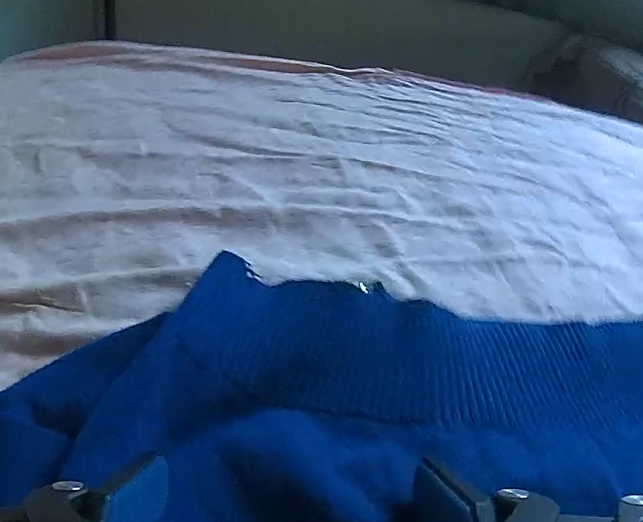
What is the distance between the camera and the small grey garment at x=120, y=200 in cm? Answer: This photo doesn't show any small grey garment.
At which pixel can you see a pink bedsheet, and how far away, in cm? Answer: x=232, y=176, 32.6 centimeters
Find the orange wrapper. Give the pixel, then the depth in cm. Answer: This image doesn't seem to have an orange wrapper in it.
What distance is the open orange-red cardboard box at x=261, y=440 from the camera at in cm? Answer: The camera can't see the open orange-red cardboard box from here.
